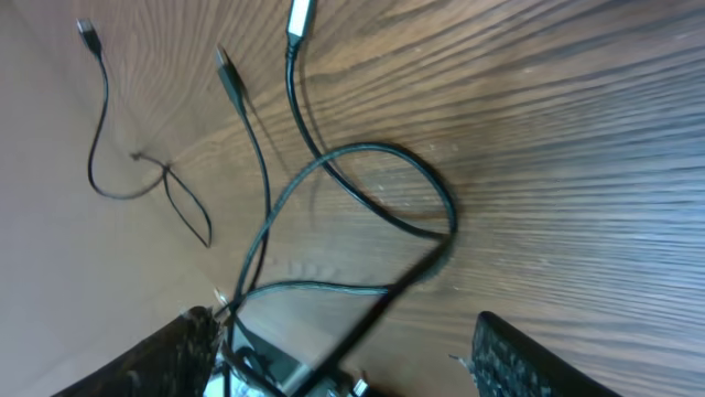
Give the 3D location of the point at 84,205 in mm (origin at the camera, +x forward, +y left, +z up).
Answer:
(699, 523, -17)

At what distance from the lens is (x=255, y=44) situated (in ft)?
0.765

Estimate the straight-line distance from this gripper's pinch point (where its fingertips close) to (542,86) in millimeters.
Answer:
110

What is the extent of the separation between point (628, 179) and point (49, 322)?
85.9 centimetres

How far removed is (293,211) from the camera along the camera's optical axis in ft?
1.076

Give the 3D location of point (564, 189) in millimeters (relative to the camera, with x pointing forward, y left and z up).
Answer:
(146, -88, 3)

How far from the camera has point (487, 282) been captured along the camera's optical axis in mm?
206

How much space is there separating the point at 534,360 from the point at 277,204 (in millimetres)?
297

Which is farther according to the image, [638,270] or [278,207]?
[278,207]

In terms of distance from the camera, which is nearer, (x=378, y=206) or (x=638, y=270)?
(x=638, y=270)

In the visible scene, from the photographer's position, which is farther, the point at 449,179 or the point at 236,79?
the point at 236,79

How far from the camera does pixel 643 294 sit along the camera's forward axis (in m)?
0.147

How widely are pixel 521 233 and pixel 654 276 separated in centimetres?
5.1

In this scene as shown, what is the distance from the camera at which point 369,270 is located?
292mm

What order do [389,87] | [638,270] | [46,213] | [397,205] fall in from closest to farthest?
[638,270] < [389,87] < [397,205] < [46,213]

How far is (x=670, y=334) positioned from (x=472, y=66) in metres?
0.139

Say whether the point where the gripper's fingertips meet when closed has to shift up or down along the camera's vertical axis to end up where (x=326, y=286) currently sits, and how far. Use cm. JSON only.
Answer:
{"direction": "down", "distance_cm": 5.7}

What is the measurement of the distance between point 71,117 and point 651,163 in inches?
34.81

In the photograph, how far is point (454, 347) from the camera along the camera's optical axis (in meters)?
0.268

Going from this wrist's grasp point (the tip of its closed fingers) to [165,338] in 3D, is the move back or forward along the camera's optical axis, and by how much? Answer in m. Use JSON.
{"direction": "back", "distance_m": 0.021}

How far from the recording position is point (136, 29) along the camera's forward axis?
13.67 inches

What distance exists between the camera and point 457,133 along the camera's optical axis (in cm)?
16.6

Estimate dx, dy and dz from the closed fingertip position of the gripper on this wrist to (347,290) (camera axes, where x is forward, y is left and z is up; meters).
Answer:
(0.247, 0.002, -0.054)

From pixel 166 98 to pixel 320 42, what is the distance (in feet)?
0.886

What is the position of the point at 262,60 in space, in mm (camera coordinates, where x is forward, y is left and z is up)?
(236, 57, 90)

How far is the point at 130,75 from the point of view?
43.1 cm

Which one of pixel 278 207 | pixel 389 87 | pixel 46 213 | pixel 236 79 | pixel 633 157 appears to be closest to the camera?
pixel 633 157
